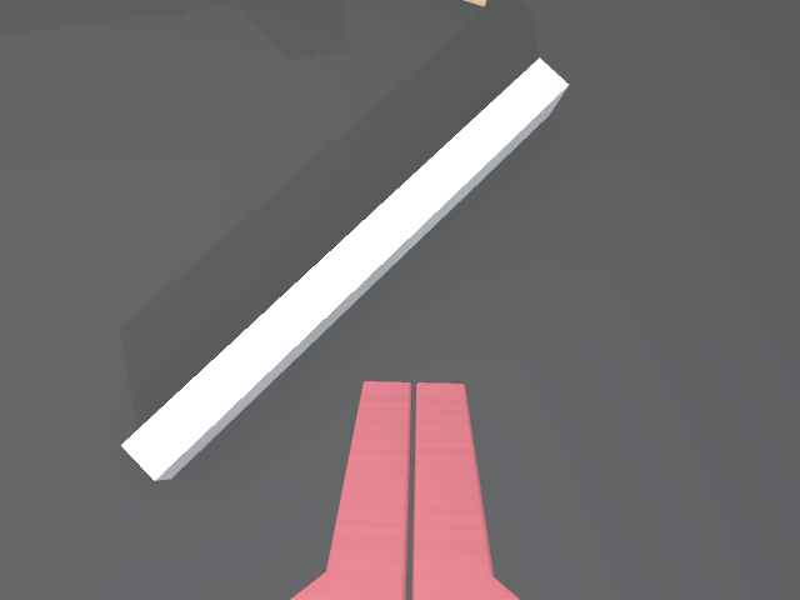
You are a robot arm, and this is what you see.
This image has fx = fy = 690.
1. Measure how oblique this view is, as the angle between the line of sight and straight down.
15 degrees
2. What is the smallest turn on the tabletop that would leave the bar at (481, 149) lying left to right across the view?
46 degrees
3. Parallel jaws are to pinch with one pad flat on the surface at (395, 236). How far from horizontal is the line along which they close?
89 degrees
